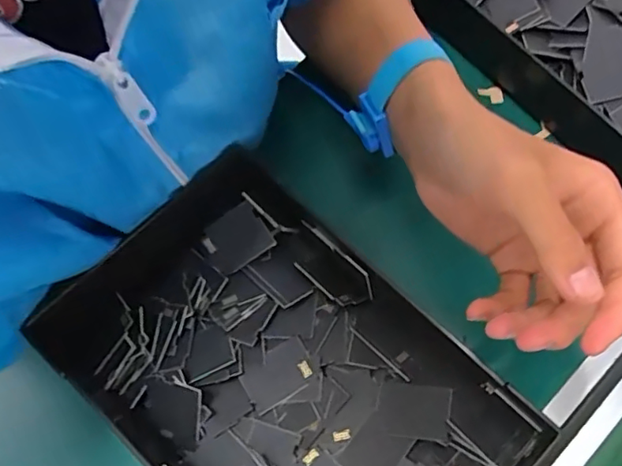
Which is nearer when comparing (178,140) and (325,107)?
(178,140)

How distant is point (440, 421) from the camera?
0.979ft

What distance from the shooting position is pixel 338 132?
1.366 ft

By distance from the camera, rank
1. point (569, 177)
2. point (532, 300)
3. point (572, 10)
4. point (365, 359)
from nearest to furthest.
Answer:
point (569, 177), point (532, 300), point (365, 359), point (572, 10)

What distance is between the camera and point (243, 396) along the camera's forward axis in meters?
0.333

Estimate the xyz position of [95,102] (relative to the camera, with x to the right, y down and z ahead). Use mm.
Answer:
(-91, -55, 284)

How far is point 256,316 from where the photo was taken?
344mm

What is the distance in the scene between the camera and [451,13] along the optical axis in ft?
1.324

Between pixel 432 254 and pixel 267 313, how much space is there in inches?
4.94

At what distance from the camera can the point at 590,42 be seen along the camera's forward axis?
0.357 meters

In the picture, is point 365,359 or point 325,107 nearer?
point 365,359

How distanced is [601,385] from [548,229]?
0.490ft

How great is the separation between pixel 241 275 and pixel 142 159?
3.24 inches

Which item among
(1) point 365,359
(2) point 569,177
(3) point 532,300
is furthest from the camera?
(1) point 365,359

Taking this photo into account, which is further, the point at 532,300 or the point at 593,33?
the point at 593,33

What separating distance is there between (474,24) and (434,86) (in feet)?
0.378

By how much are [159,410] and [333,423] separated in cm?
10.3

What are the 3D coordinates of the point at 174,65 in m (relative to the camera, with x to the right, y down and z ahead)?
(-0.064, -0.081, 0.317)

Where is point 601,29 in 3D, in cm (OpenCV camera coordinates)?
(18.9, -13.3, 35.6)

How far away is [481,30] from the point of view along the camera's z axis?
0.387 m

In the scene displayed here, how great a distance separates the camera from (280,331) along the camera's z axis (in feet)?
1.118

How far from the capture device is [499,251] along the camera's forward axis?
0.297 m

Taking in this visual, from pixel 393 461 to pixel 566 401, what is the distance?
11.8cm
